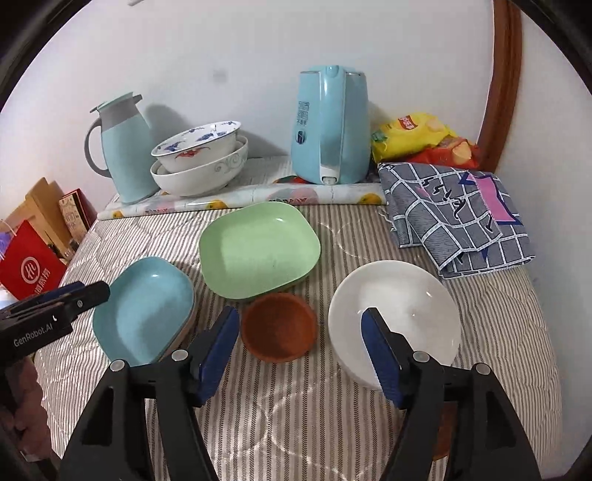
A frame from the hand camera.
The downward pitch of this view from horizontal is 47 degrees.
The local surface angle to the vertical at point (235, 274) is 88 degrees.
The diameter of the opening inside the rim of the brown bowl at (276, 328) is 62 millimetres.
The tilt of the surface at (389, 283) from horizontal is 50 degrees.
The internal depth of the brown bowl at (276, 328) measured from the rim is 19 millimetres.
